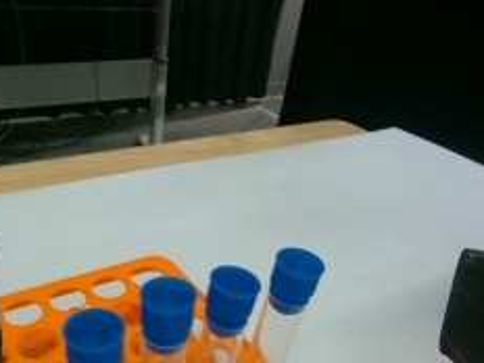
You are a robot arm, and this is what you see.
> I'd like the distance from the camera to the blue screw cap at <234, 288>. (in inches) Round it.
Looks like 6 in.
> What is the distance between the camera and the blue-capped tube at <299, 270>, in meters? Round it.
Its depth is about 0.15 m.
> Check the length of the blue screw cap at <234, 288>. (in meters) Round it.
It's 0.02 m long.
